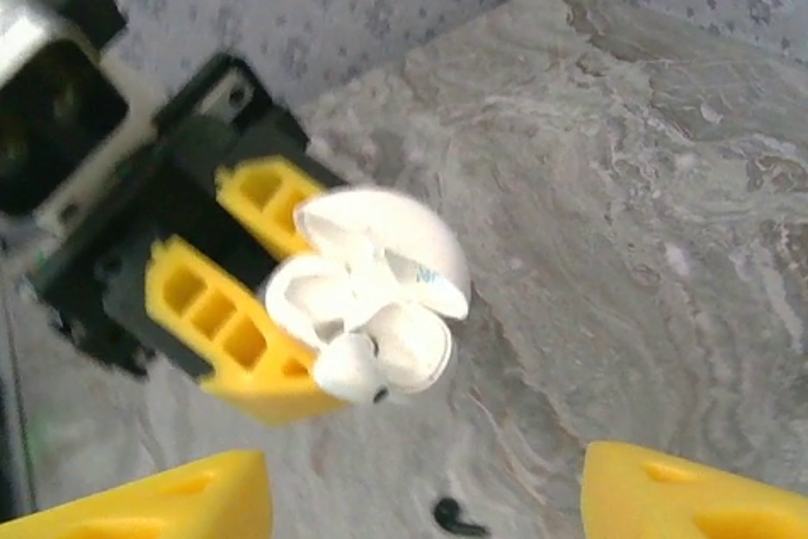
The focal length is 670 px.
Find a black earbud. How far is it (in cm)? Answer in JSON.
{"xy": [453, 514], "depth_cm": 36.8}
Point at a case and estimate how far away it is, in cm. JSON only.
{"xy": [366, 286], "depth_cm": 15.7}
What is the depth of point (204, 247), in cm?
21.3
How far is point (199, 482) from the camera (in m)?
0.080
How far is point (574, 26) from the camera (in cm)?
75.0
